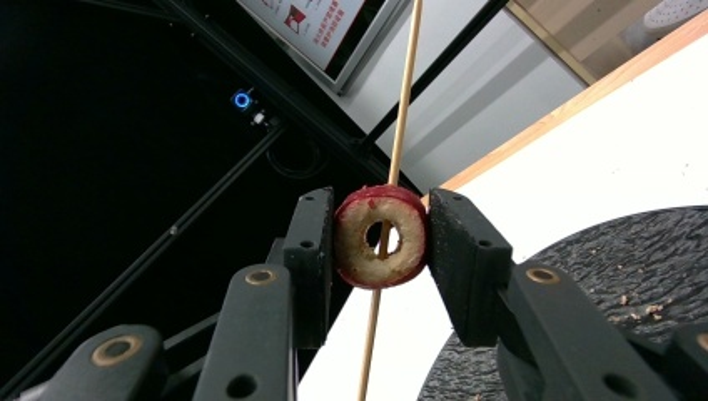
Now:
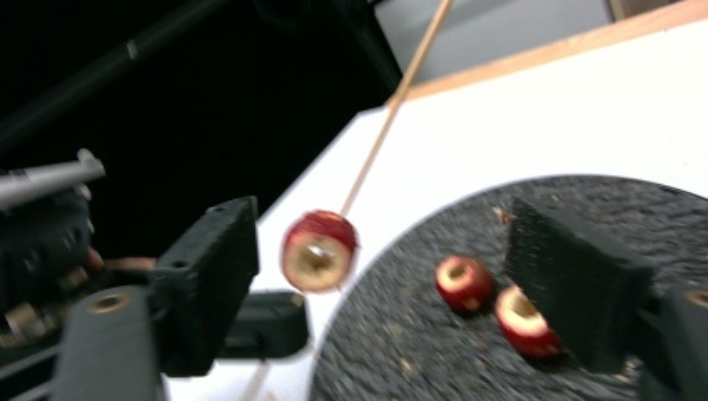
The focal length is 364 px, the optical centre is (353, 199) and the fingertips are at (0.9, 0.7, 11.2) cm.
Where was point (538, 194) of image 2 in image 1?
[575, 253]
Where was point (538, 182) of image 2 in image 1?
[571, 242]
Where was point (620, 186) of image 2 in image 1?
[651, 220]
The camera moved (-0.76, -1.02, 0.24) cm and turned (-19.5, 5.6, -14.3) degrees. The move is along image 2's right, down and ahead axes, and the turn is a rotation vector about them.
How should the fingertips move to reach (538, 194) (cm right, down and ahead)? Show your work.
Same point in image 1: (575, 253)
Lens distortion: small
Corrected for the turn = (575, 253) rotated by (19.5, -5.6, 14.3) degrees = (522, 176)
Parallax in y = 176 - 194 = -18 px
Pixels from centre = 176 - 199 = -23 px
Depth = (focal length * move down - pixels from centre * move ahead) / parallax = (364 * (-1.02) - (-23) * 0.24) / (-18) = (-371.28 - (-5.52)) / (-18) = -365.76 / (-18) = 20.3 cm
Right of the camera = (x - centre x) * depth / focal length = (538 - 353) * 20.3 / 364 = 10.3 cm
Down from the camera = (y - centre y) * depth / focal length = (194 - 199) * 20.3 / 364 = -0.3 cm
Offset = (right, down, depth) - fingertips = (10.3, -0.3, 20.3) - (0.9, 0.7, 11.2) = (9.4, -1.0, 9.1) cm
Between the fingers? no
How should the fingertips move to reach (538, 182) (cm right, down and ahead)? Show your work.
Same point in image 1: (571, 242)
Lens distortion: small
Corrected for the turn = (571, 242) rotated by (19.5, -5.6, 14.3) degrees = (523, 165)
Parallax in y = 165 - 182 = -17 px
Pixels from centre = 165 - 199 = -34 px
Depth = (focal length * move down - pixels from centre * move ahead) / parallax = (364 * (-1.02) - (-34) * 0.24) / (-17) = (-371.28 - (-8.16)) / (-17) = -363.12 / (-17) = 21.4 cm
Right of the camera = (x - centre x) * depth / focal length = (538 - 353) * 21.4 / 364 = 10.9 cm
Down from the camera = (y - centre y) * depth / focal length = (182 - 199) * 21.4 / 364 = -1.0 cm
Offset = (right, down, depth) - fingertips = (10.9, -1.0, 21.4) - (0.9, 0.7, 11.2) = (10.0, -1.7, 10.2) cm
Between the fingers? no
